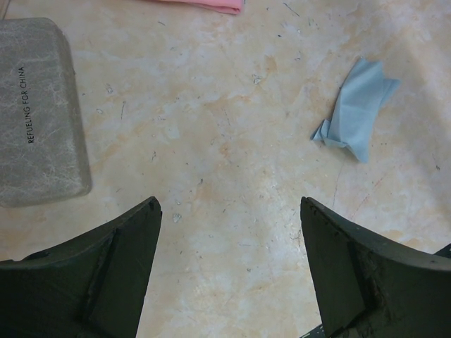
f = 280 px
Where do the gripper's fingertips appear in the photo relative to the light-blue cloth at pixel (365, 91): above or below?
Below

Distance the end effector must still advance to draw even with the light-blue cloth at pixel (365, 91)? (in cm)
19.5cm

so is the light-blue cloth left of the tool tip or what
No

